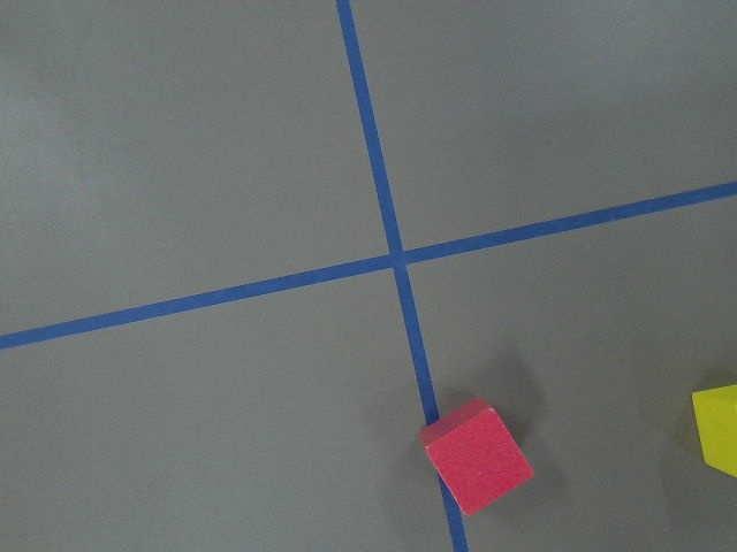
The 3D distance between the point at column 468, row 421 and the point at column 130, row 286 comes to 25.8cm.
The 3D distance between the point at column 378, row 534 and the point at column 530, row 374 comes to 15.8cm.
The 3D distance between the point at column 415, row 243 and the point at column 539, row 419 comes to 15.5cm.
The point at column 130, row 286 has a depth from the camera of 39.2cm.
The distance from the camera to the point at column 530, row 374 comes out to 38.6cm.
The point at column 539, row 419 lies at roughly 38.5cm from the camera.
